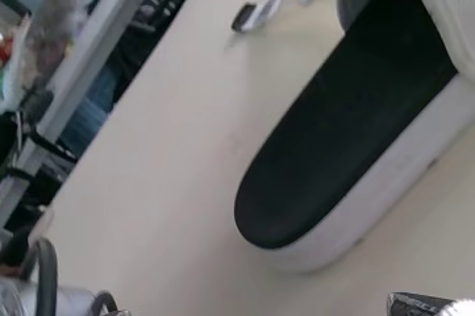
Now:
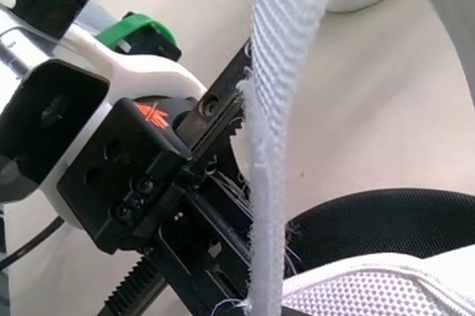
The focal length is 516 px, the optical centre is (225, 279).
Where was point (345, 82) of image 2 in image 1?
out of view
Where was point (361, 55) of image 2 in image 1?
out of view
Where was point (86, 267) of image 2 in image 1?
out of view
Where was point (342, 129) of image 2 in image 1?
out of view
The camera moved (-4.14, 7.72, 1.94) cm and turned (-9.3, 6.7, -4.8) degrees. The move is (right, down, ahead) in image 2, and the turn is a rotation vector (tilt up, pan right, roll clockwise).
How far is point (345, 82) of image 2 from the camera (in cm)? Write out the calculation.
In image 1: out of view, so can't triangulate
Depth by eye ≈ 21.5 cm
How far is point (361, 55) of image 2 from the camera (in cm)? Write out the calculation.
In image 1: out of view, so can't triangulate
Depth by eye ≈ 21.2 cm
